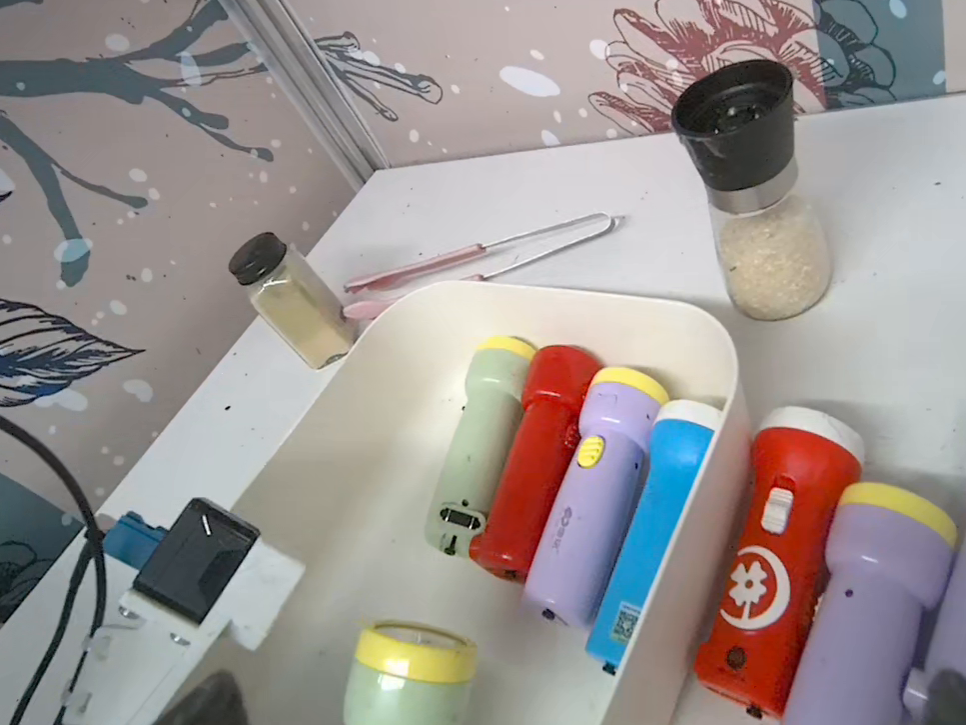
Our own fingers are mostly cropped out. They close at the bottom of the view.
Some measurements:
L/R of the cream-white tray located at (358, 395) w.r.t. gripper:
left
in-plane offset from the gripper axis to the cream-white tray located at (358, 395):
left: 14.5 centimeters, then down: 13.9 centimeters
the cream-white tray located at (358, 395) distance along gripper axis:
29.6 centimeters
